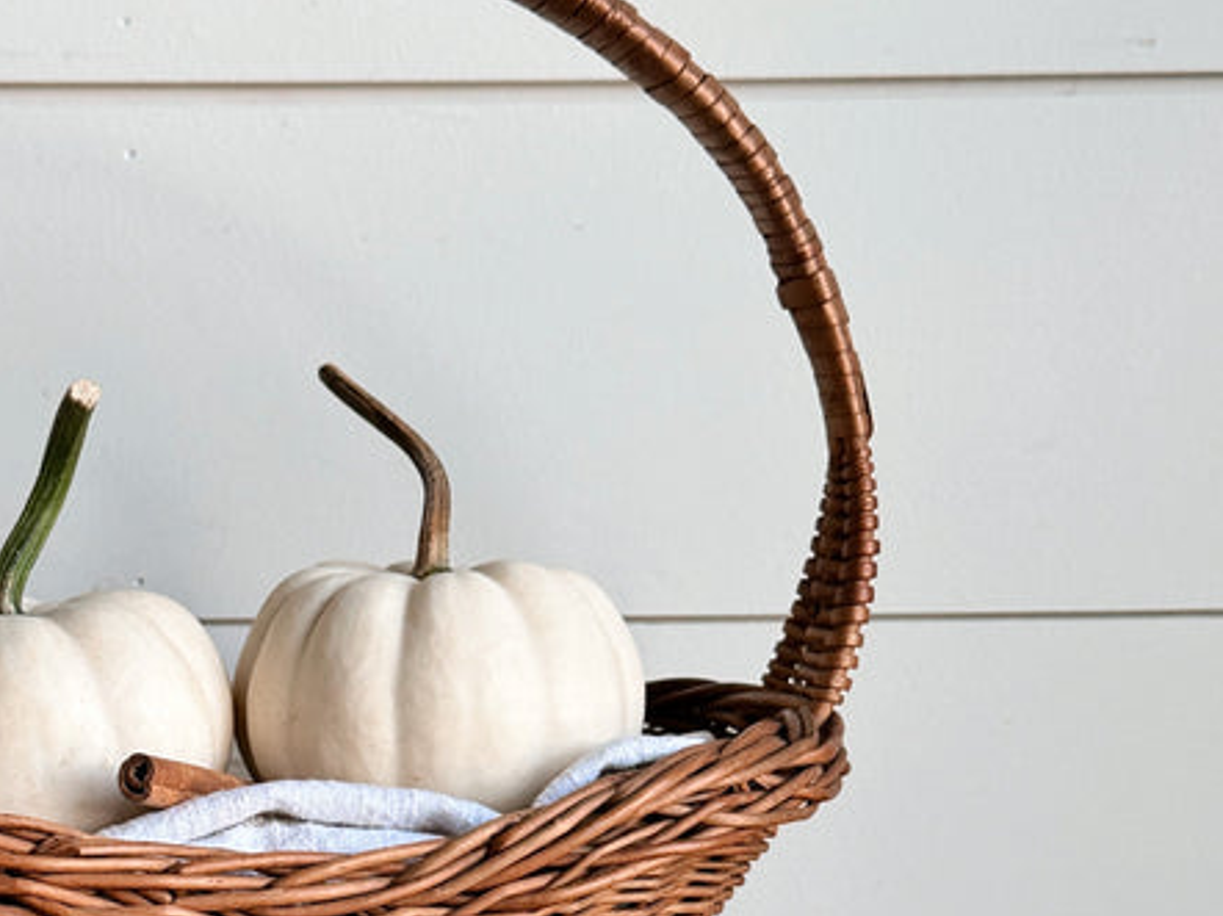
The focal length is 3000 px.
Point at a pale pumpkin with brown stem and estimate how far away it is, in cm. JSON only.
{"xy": [435, 660], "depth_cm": 71.9}
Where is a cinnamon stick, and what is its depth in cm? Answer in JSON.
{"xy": [167, 781], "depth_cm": 67.2}
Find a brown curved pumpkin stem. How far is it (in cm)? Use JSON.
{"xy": [421, 463], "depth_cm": 77.0}
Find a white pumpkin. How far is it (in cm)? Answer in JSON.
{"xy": [42, 682], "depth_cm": 69.1}
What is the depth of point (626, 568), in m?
0.916
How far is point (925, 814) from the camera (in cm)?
93.7
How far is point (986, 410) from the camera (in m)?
0.913
